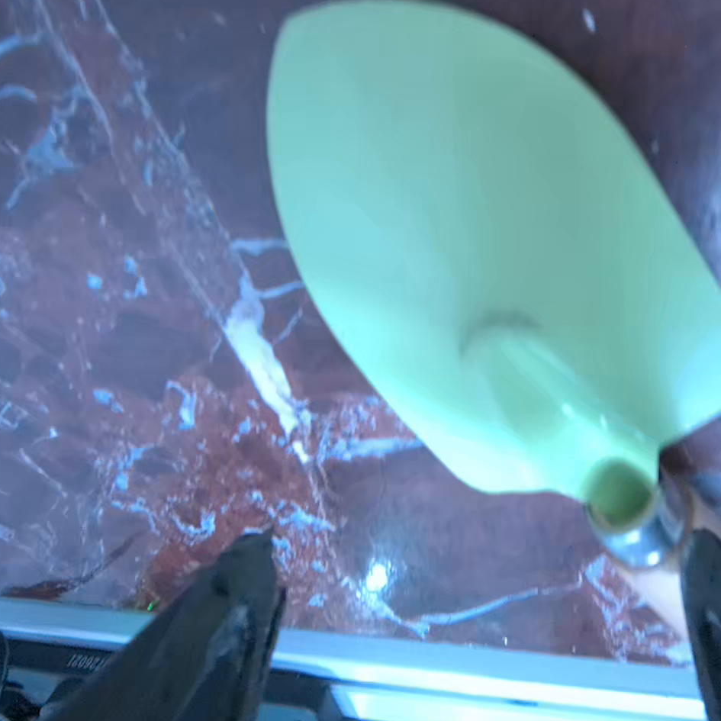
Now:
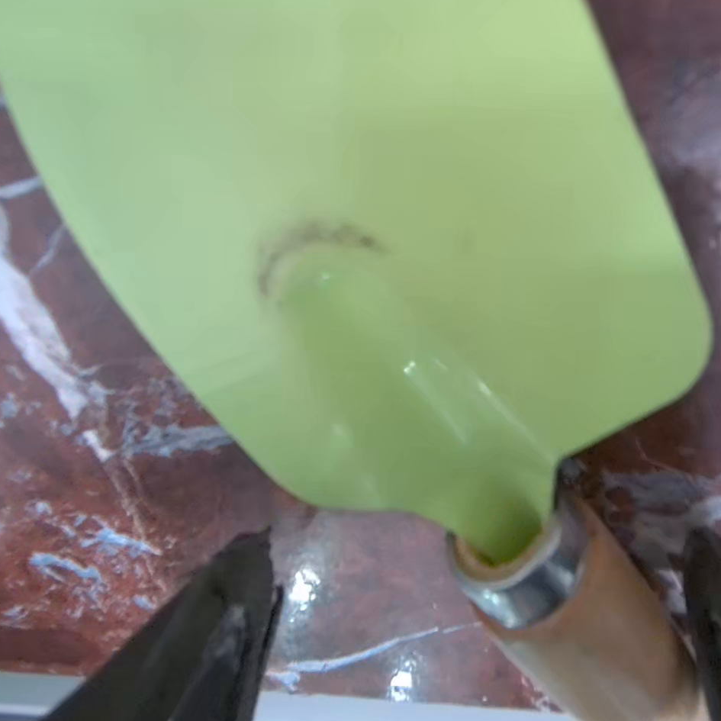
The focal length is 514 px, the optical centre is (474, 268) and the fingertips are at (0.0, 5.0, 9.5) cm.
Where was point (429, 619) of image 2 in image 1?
[532, 582]
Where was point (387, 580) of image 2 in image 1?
[500, 551]
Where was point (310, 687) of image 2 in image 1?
[437, 636]
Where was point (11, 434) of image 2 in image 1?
[243, 445]
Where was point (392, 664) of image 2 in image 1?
[503, 618]
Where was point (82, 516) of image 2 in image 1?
[283, 502]
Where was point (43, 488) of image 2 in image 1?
[259, 482]
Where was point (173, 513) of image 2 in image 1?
[348, 500]
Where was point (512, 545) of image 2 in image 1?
[630, 509]
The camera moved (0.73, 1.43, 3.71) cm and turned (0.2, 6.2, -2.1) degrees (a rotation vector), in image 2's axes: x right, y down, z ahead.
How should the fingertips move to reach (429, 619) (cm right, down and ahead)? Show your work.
In image 1: (532, 582)
Lens distortion: small
Corrected for the turn = (532, 582) rotated by (-0.2, -6.2, 2.1) degrees = (465, 584)
Disparity in x = 465 - 429 = 36 px
Pixels from centre = 465 - 474 = -9 px
Depth = (focal length × move right - pixels from centre × move ahead) / disparity = (514 × 0.73 - (-9) × 3.71) / 36 = (375.22 - (-33.39)) / 36 = 408.61 / 36 = 11.4 cm
Right of the camera ≈ -1.0 cm
Down from the camera ≈ 7.4 cm
Offset = (right, down, depth) - fingertips = (-1.0, 7.4, 11.4) - (0.0, 5.0, 9.5) = (-1.0, 2.4, 1.9) cm
If I closed now, would that point be between the fingertips? no
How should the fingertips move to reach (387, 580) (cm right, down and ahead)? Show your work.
In image 1: (500, 551)
Lens distortion: small
Corrected for the turn = (500, 551) rotated by (-0.2, -6.2, 2.1) degrees = (434, 554)
Disparity in x = 434 - 387 = 47 px
Pixels from centre = 434 - 474 = -40 px
Depth = (focal length × move right - pixels from centre × move ahead) / disparity = (514 × 0.73 - (-40) × 3.71) / 47 = (375.22 - (-148.4)) / 47 = 523.62 / 47 = 11.1 cm
Right of the camera ≈ -1.9 cm
Down from the camera ≈ 6.3 cm
Offset = (right, down, depth) - fingertips = (-1.9, 6.3, 11.1) - (0.0, 5.0, 9.5) = (-1.9, 1.3, 1.6) cm
If I closed now, would that point be between the fingertips? no
